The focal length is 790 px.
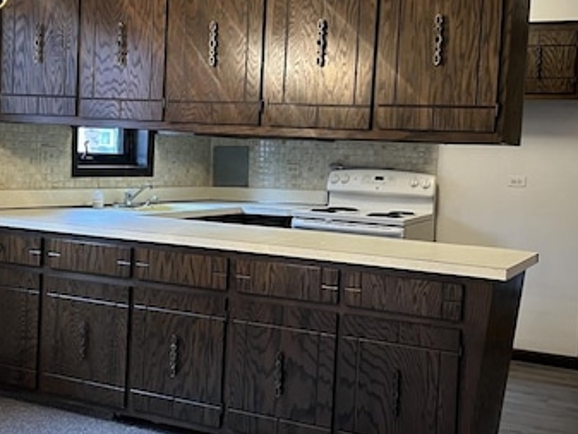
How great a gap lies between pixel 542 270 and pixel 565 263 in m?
0.15

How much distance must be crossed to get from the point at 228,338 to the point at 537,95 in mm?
2664

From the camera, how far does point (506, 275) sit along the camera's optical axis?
2.92 meters

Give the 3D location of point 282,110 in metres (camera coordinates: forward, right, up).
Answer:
(3.49, -0.03, 0.47)

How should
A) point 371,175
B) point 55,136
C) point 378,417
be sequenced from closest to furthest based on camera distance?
1. point 378,417
2. point 55,136
3. point 371,175

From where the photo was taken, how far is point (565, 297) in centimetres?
514

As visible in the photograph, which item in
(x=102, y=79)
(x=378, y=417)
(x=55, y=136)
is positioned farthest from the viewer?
(x=55, y=136)

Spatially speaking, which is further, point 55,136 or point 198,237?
point 55,136

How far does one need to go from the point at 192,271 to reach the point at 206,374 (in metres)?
0.46

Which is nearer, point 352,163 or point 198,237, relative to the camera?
point 198,237

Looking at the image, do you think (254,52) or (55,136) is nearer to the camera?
(254,52)

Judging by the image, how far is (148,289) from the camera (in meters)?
3.64

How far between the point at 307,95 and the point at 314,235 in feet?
2.31

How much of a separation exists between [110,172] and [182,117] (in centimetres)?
156

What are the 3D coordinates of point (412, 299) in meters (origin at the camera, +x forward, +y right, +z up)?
(3.10, 0.48, -0.32)

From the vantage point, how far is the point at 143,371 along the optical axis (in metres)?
3.67

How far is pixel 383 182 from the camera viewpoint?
5.55m

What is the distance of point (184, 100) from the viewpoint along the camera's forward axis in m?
3.69

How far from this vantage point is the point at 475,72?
309 centimetres

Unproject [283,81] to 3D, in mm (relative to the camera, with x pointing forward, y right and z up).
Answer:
(3478, -22, 597)

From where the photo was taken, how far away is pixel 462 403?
3036mm

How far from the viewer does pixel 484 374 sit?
3035mm

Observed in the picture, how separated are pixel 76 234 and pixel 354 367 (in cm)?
149
